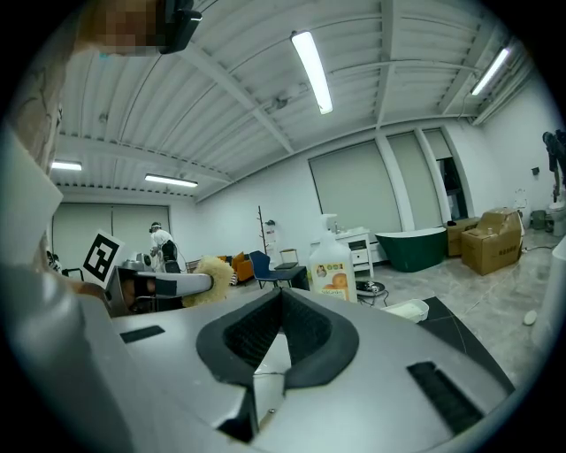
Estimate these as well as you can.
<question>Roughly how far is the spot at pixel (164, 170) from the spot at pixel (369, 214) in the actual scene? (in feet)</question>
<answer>15.3</answer>
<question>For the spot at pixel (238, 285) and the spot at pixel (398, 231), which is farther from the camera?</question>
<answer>spot at pixel (238, 285)</answer>
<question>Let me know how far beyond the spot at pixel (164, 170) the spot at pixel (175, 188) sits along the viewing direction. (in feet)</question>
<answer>4.3</answer>
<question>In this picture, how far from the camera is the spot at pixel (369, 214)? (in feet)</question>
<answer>8.2</answer>
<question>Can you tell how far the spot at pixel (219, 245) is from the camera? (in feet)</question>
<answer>13.4</answer>
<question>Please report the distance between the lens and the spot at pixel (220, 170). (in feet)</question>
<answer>11.0</answer>
